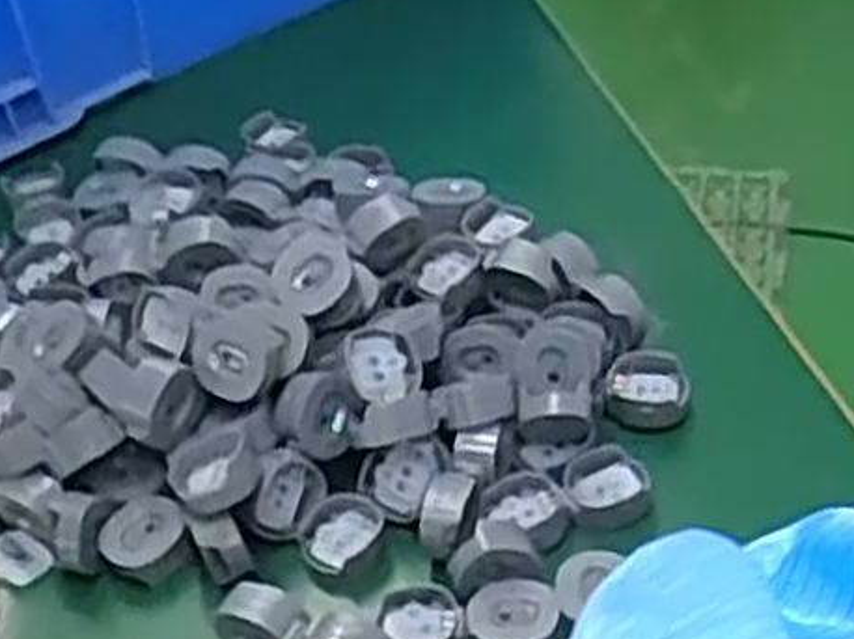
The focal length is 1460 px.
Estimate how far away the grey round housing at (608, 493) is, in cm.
49.4
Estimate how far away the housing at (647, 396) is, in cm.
51.9
